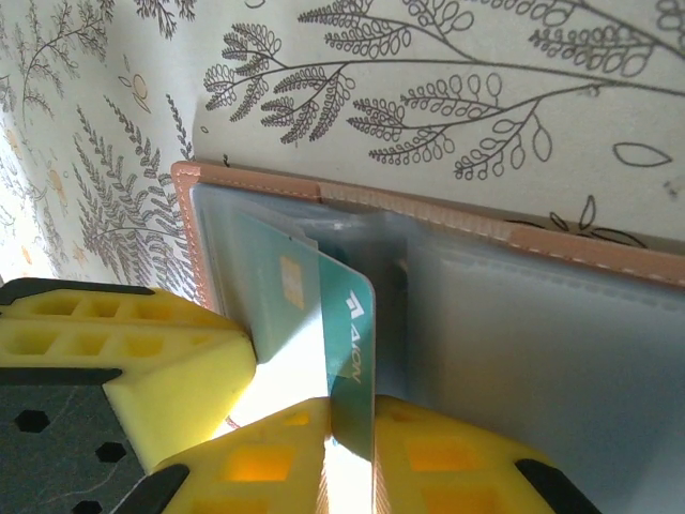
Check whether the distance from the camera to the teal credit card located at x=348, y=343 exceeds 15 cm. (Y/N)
N
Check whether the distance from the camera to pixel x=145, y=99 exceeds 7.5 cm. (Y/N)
Y
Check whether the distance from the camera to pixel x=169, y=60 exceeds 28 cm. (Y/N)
N
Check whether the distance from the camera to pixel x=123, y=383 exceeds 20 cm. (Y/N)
N
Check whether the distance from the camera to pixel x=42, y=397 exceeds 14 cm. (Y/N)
N
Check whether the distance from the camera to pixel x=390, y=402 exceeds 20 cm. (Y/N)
N
